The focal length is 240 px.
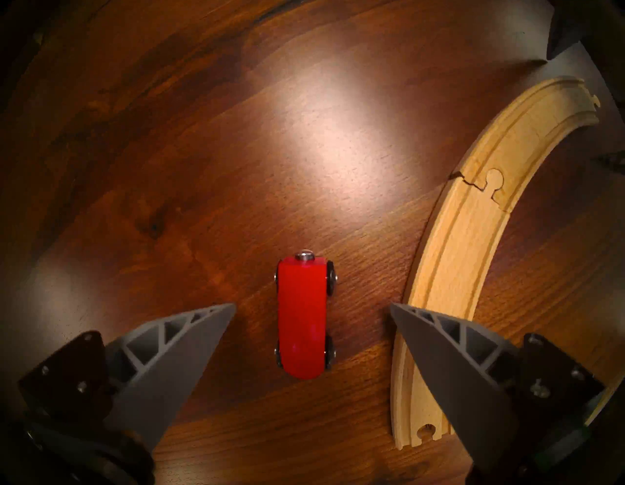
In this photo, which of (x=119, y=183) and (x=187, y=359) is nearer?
(x=187, y=359)

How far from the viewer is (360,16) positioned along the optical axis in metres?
0.128

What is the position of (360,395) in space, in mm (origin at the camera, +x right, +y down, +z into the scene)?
(31, 95, 141)

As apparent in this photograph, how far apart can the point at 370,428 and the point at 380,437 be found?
1.1cm

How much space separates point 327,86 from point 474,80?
9.5 centimetres

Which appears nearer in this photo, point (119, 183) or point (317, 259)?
point (317, 259)

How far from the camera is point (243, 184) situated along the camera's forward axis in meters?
0.137

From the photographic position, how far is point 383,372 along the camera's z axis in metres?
0.139

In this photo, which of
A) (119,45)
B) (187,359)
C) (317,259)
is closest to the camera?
(187,359)

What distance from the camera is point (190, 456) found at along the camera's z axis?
5.88 inches

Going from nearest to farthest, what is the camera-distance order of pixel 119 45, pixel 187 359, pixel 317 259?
pixel 187 359, pixel 317 259, pixel 119 45

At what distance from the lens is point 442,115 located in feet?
0.426

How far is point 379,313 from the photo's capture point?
0.138m

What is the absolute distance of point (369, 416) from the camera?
14.1 centimetres

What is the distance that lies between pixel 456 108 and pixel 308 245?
123 mm

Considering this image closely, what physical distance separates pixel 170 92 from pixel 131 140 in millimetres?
41

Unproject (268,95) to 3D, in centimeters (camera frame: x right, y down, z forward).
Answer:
(-2.6, -8.8, 13.4)

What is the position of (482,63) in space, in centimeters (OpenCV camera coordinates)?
(11.3, -11.9, 12.6)

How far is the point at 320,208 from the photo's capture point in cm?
13.6

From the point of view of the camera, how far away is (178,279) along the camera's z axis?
5.58 inches

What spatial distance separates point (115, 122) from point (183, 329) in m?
0.160

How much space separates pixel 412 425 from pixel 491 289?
0.097 meters
